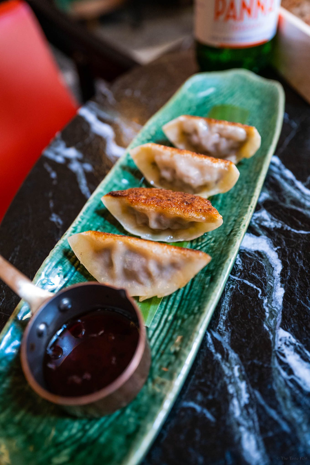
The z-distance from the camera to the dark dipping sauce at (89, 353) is 26cm.
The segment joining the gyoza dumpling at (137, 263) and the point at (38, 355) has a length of 8cm.
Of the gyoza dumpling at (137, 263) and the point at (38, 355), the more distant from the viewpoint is the gyoza dumpling at (137, 263).
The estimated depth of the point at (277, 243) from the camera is 33cm.
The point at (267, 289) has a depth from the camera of 30cm.
